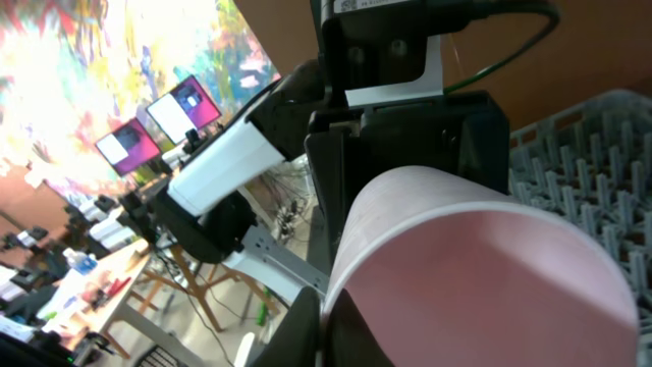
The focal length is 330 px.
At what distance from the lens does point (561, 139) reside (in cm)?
72.6

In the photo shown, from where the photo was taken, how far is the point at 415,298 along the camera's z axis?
13.9 centimetres

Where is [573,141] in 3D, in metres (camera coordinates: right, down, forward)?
(0.545, -0.090, 0.715)

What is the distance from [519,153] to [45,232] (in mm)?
3571

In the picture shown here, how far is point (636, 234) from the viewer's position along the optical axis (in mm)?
534

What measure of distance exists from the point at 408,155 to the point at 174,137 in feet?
8.673

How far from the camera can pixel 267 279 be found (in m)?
0.479

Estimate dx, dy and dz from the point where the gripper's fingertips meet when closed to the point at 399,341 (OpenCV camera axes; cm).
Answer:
(3.0, 2.7, 3.4)

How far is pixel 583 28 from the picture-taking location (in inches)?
29.20

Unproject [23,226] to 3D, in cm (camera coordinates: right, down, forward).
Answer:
(-284.8, 42.2, 311.8)

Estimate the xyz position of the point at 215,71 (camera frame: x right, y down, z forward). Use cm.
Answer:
(-76.5, -78.6, 234.6)

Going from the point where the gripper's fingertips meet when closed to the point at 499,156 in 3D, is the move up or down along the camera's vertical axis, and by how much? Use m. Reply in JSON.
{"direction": "up", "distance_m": 0.047}

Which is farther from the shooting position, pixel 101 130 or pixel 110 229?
pixel 101 130

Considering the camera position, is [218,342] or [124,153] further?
[124,153]

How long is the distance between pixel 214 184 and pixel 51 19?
2.815 meters

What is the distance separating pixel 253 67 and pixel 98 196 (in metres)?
1.850

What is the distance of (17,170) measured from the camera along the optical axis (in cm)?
286.8

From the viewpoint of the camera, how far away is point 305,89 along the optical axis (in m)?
0.271

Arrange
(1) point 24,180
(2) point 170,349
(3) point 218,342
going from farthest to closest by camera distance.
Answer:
1. (1) point 24,180
2. (3) point 218,342
3. (2) point 170,349

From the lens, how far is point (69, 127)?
104.08 inches

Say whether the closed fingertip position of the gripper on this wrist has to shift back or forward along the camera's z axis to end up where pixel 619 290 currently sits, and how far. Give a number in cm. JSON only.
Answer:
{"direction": "back", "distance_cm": 1.7}

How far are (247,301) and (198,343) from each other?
40.2 cm

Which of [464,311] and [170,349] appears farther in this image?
[170,349]

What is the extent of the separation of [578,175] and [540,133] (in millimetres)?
125

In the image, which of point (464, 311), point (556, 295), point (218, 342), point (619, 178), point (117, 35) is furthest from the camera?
point (117, 35)

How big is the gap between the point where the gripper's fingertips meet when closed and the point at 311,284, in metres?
0.404

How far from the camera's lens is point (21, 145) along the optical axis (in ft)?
9.035
